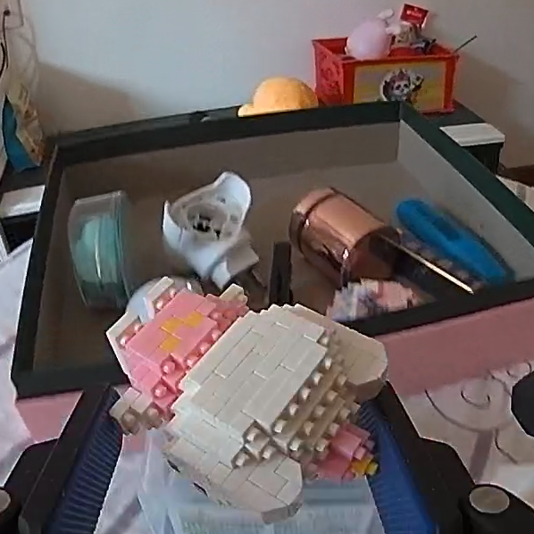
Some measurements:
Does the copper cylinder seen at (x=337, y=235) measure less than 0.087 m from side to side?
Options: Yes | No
Yes
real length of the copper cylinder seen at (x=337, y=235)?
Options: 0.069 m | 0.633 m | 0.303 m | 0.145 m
0.069 m
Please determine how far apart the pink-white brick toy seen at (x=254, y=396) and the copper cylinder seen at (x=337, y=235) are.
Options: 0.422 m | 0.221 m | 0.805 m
0.221 m
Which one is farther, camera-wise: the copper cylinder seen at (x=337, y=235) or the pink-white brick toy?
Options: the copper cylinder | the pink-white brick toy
the copper cylinder
